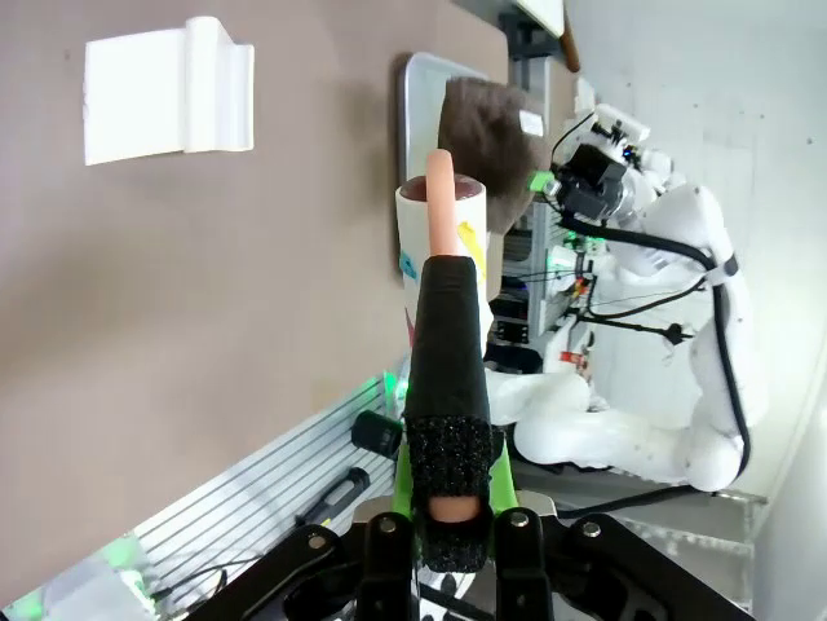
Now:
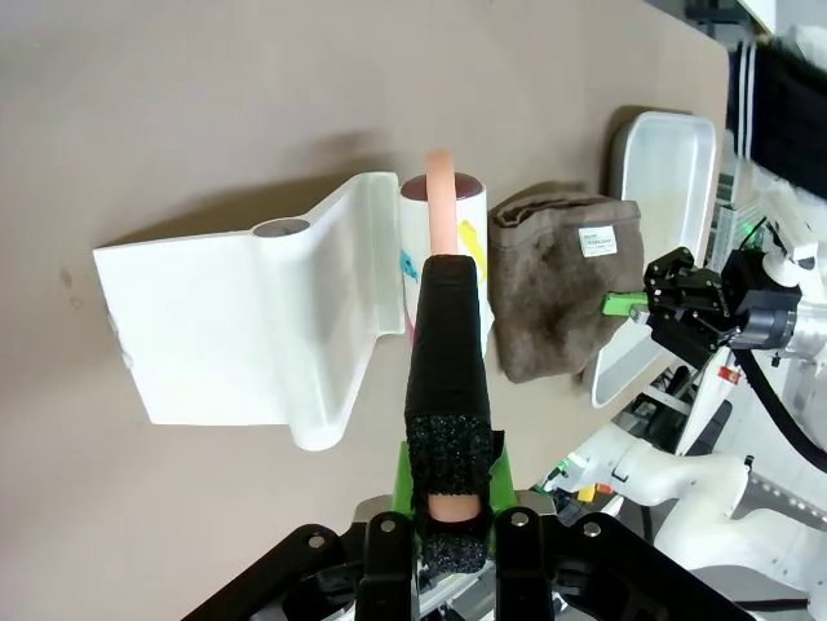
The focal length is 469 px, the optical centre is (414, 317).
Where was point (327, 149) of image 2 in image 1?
hidden
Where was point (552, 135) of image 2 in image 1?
[350, 56]
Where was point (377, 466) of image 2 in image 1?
[235, 273]
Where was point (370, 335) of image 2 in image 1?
[232, 125]
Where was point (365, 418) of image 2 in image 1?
[225, 220]
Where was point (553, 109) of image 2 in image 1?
[351, 40]
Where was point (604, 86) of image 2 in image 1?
[389, 34]
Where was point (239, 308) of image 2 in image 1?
[168, 65]
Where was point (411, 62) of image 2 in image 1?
out of view
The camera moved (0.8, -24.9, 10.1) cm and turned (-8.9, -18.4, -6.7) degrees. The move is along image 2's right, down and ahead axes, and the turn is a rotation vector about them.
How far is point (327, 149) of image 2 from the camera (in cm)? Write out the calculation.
Match in image 1: hidden, so can't triangulate
Depth ≈ 24.4 cm
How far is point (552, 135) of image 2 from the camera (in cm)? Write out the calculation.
Match in image 1: (350, 56)
Lens distortion: too large to triangulate
Depth ≈ 35.5 cm
